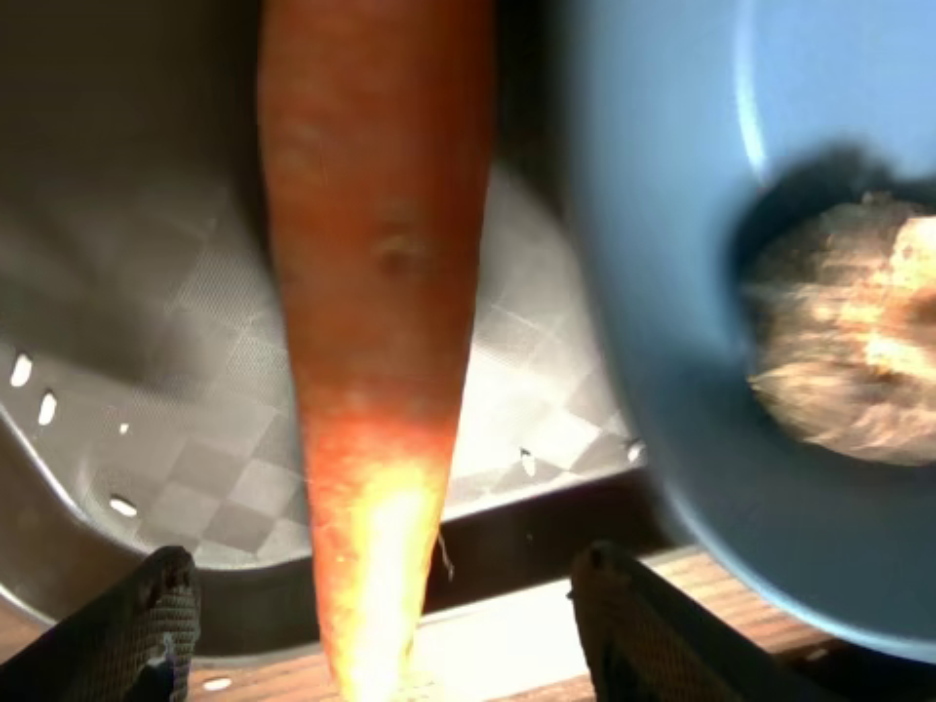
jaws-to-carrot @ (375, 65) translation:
0 mm to the left; 70 mm up; 1 mm forward
